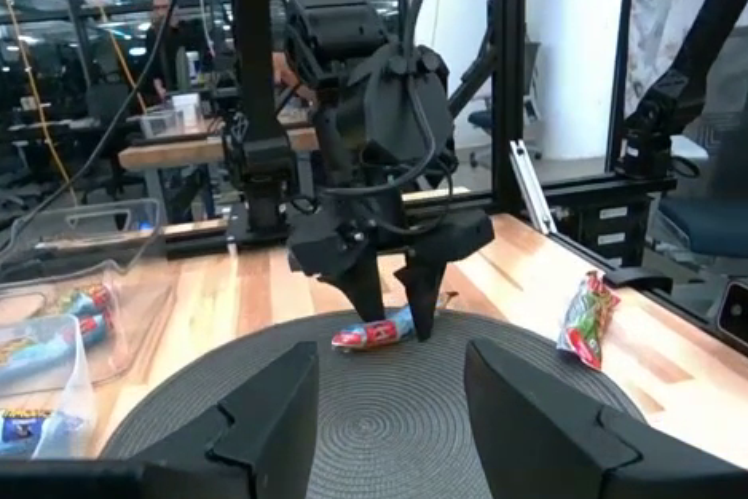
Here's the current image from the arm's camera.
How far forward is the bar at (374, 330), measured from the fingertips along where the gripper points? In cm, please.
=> Approximately 31.0 cm.
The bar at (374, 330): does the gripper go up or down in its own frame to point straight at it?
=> Down.
